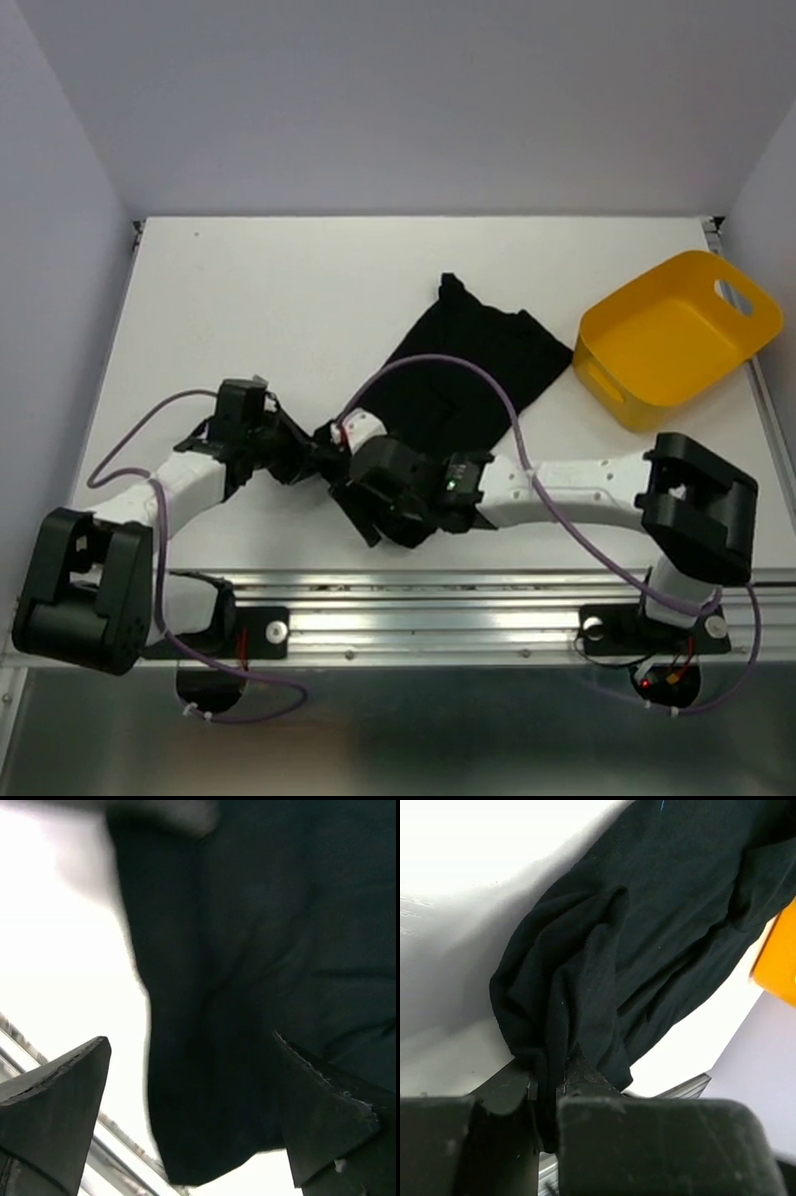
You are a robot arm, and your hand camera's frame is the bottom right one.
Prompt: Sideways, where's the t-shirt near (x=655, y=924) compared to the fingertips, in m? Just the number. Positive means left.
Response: -0.060

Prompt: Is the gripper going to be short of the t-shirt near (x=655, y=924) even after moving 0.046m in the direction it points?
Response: yes

